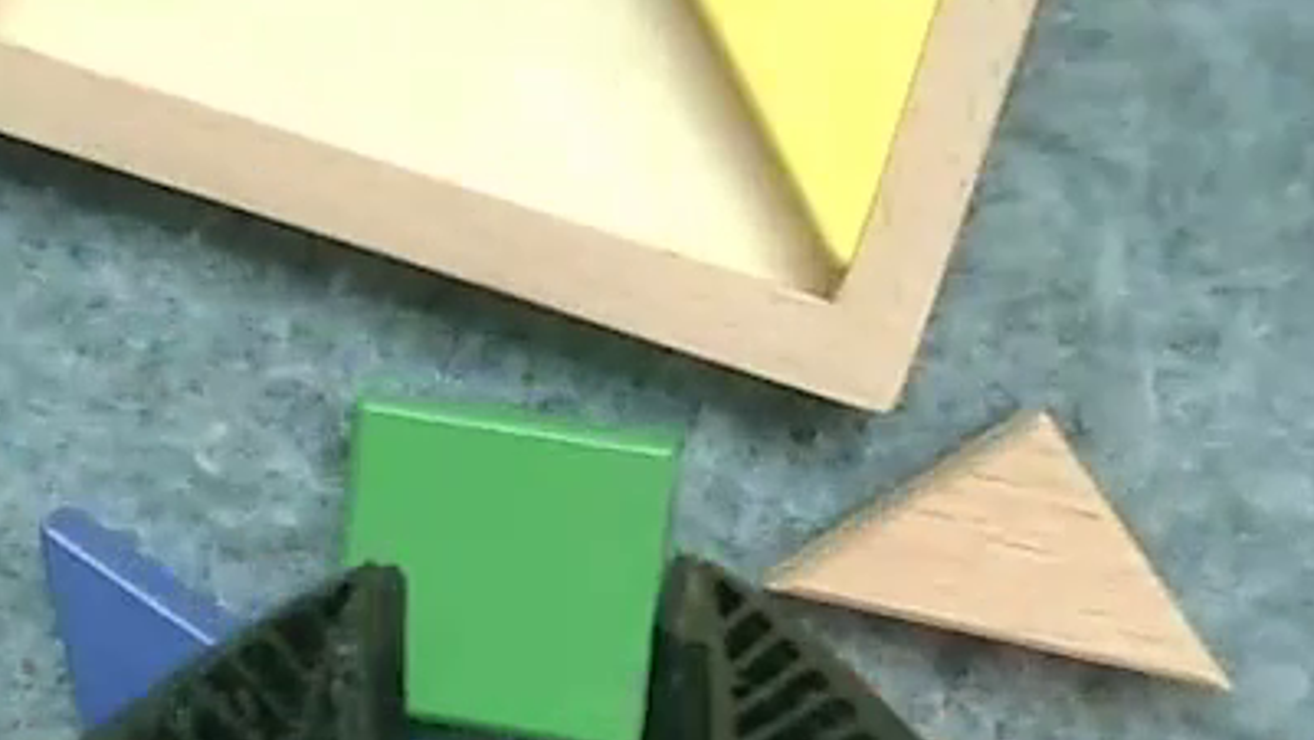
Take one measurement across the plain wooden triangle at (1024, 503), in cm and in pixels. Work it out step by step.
Actual size ~ 2.4 cm
Edges: (993, 641), (1045, 414)
Size in pixels = sqrt((1045 - 993)**2 + (641 - 414)**2) = 233 px
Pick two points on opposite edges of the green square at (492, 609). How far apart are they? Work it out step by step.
Actual size ~ 3.4 cm
Edges: (474, 727), (523, 413)
Size in pixels = sqrt((523 - 474)**2 + (727 - 413)**2) = 318 px
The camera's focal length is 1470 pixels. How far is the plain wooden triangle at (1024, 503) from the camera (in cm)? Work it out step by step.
Distance = focal length * actual size / size in pixels = 1470 * 2.4 / 233 = 15.1 cm
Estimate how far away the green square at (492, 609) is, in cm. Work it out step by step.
Distance = focal length * actual size / size in pixels = 1470 * 3.4 / 318 = 15.7 cm
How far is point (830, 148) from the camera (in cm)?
15.4
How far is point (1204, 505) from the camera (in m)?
0.159
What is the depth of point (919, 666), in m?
0.163
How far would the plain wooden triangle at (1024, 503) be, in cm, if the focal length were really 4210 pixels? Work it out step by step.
Distance = focal length * actual size / size in pixels = 4210 * 2.4 / 233 = 43.4 cm
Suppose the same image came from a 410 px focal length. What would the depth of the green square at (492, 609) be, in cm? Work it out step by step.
Distance = focal length * actual size / size in pixels = 410 * 3.4 / 318 = 4.4 cm
